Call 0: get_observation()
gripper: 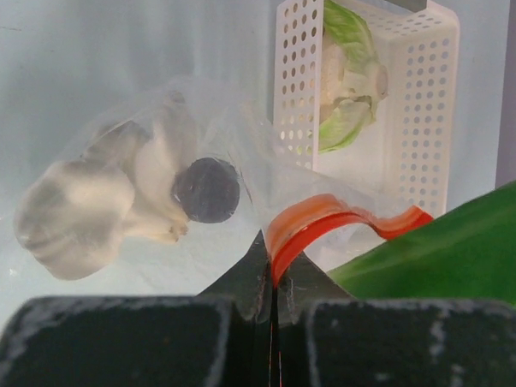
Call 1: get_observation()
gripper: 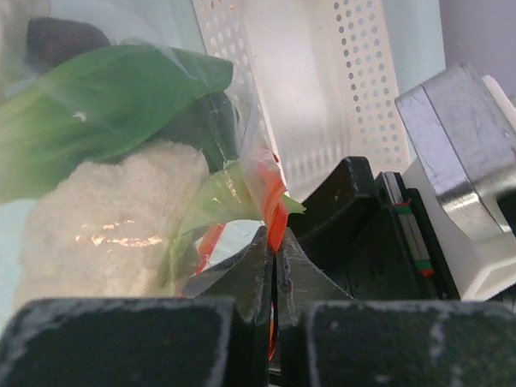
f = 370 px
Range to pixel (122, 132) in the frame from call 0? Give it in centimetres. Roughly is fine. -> 31
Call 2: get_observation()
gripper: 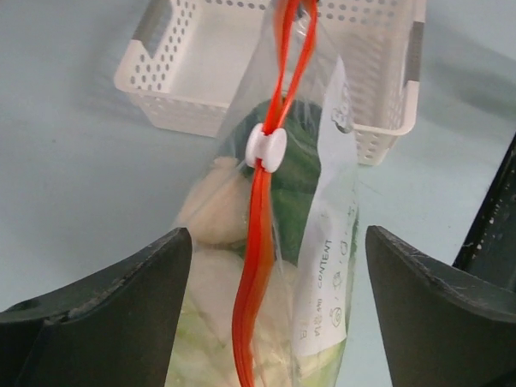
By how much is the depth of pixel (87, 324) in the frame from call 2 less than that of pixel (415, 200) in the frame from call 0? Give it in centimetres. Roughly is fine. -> 38
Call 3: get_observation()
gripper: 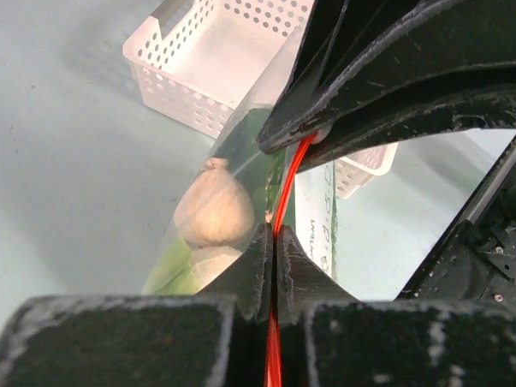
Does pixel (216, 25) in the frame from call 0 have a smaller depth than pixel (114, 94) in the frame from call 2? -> yes
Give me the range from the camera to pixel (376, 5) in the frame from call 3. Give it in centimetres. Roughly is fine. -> 12
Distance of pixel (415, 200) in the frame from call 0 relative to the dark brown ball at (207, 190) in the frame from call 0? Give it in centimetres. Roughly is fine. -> 28
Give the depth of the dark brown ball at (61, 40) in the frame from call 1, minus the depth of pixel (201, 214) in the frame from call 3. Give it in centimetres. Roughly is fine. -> 13
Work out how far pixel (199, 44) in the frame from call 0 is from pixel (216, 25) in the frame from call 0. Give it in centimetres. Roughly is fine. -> 3
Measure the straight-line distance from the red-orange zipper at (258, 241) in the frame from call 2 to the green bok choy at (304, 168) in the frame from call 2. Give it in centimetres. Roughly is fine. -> 4
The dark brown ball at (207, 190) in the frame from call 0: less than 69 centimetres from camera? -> yes
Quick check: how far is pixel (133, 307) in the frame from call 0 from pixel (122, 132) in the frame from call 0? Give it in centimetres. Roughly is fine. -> 29
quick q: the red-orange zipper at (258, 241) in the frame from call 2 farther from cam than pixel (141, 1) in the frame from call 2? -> no
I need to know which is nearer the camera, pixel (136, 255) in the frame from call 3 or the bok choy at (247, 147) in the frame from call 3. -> bok choy at (247, 147) in the frame from call 3
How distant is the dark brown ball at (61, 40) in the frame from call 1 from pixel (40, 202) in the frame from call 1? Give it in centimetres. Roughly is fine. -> 14
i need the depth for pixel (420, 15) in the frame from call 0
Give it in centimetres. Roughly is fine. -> 39
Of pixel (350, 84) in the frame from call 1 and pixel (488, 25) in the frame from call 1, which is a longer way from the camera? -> pixel (488, 25) in the frame from call 1
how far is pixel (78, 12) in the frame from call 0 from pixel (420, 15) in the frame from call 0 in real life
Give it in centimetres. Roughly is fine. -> 34
